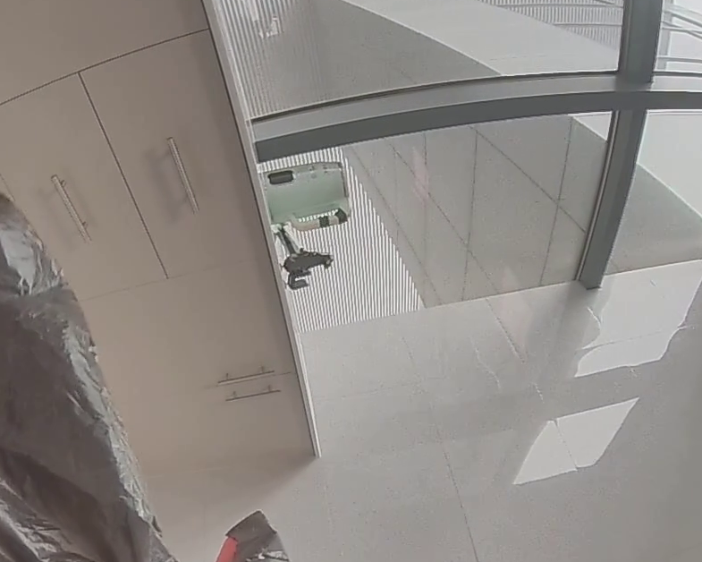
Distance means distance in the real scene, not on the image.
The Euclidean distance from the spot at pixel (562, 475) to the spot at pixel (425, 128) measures 1.10 m.
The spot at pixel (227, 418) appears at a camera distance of 1.26 m.
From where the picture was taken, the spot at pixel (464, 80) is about 1.40 m away.
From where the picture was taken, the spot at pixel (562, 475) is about 1.36 m away.
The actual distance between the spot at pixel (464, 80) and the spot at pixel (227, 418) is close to 1.22 m.
